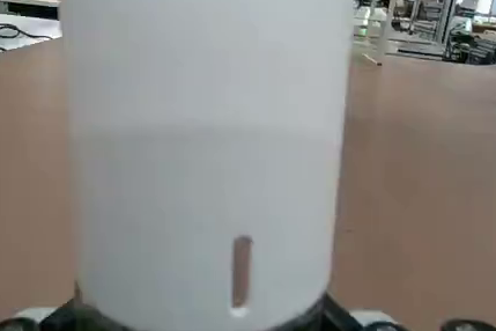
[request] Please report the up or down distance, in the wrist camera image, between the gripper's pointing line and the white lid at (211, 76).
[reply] Moving 6.9 cm up aligns it.
